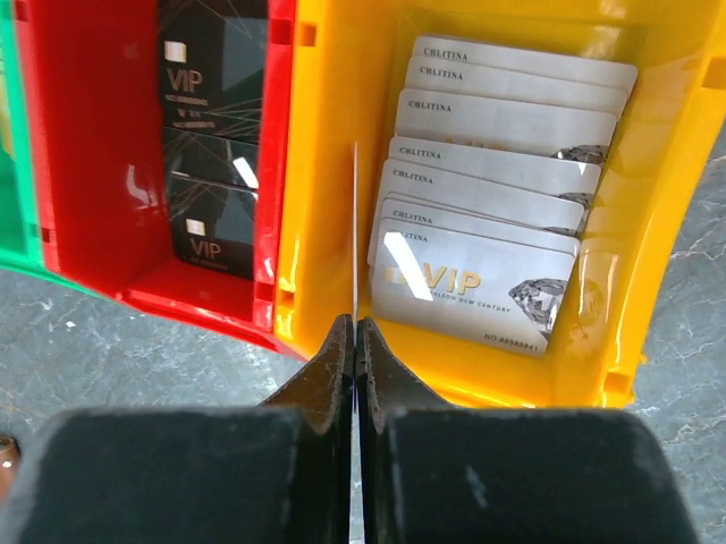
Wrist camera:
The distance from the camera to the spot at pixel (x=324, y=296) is 18 cm.
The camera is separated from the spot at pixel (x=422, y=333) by 21 cm.
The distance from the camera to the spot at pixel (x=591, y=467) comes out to 3 cm.
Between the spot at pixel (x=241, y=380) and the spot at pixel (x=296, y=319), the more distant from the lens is the spot at pixel (x=241, y=380).
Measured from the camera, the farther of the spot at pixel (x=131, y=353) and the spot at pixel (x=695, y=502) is the spot at pixel (x=131, y=353).
